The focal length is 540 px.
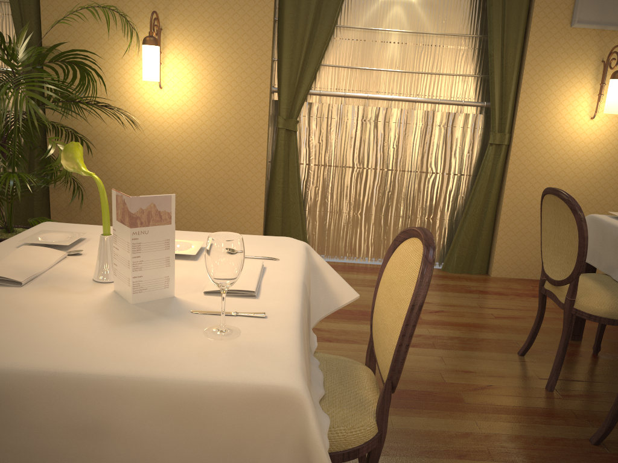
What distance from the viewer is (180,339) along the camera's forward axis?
117 centimetres

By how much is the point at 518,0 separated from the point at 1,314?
386 cm

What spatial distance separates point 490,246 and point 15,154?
3509 millimetres

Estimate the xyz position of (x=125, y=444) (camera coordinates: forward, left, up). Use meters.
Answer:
(1.03, 0.35, -0.41)

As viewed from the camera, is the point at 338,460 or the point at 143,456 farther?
the point at 338,460

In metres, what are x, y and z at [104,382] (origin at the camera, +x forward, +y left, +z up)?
(1.01, 0.39, -0.29)

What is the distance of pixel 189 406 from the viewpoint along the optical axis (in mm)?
1023

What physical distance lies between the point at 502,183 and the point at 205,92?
2.37m

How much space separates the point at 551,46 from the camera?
152 inches

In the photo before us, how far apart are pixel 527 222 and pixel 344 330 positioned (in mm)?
1966

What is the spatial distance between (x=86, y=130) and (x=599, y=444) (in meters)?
3.75

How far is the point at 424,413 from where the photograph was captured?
2.31 metres

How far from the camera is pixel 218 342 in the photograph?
1.17 metres

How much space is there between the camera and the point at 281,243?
1983 millimetres

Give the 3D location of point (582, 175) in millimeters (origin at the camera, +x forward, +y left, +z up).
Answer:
(4089, -2091, 431)

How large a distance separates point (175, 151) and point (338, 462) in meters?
3.11

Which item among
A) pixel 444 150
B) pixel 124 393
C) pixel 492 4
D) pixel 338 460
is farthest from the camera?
pixel 444 150

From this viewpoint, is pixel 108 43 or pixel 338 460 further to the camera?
pixel 108 43

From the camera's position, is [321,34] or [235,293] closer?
[235,293]

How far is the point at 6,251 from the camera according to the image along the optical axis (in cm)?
167

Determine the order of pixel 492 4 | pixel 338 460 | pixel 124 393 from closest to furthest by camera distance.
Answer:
pixel 124 393 < pixel 338 460 < pixel 492 4

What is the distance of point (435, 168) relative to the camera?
4256 millimetres

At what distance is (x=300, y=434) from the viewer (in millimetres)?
1031
